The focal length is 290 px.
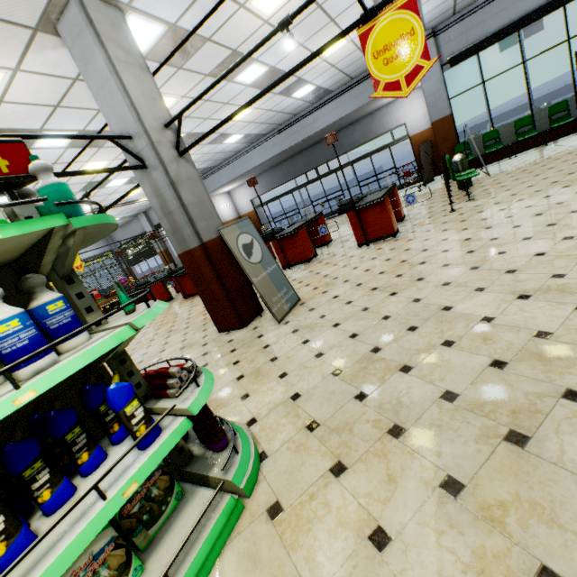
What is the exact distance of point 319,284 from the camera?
552cm

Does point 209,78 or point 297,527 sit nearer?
point 297,527

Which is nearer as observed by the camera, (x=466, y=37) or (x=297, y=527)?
(x=297, y=527)

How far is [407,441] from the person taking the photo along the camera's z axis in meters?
1.77

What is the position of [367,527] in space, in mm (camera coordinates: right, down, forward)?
(391, 1185, 1429)

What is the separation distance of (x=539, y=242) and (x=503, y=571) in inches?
141

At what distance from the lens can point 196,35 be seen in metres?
5.33

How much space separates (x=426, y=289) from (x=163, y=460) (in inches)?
126

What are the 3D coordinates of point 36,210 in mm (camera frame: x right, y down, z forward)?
(-1488, -461, 1704)

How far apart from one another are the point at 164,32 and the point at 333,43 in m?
3.66

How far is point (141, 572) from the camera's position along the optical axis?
1514 mm

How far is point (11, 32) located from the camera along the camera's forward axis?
3795mm

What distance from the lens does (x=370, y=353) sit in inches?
109

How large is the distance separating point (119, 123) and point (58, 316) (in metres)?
4.02

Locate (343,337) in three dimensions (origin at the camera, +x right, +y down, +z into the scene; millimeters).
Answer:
(627, 556, 3262)

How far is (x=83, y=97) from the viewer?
5664 mm

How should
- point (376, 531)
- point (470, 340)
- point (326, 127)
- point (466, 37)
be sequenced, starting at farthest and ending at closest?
point (326, 127) > point (466, 37) > point (470, 340) > point (376, 531)

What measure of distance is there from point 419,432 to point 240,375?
215 cm

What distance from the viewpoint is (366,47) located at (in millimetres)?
2975

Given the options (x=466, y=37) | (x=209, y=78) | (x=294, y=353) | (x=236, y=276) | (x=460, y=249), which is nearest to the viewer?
(x=294, y=353)

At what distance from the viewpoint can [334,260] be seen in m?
6.81

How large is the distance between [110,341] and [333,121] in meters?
13.6

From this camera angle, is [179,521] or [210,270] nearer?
[179,521]
